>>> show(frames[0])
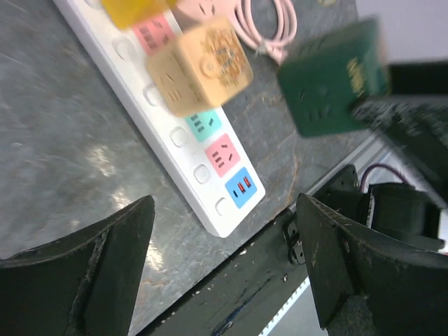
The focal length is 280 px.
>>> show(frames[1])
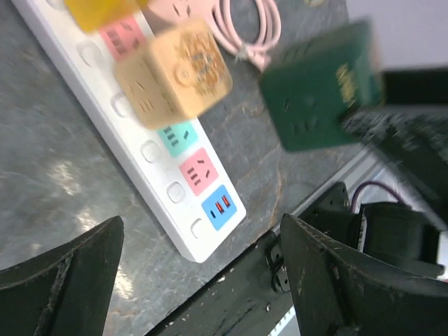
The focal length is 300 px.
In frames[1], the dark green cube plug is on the right.
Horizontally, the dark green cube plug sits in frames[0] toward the right.
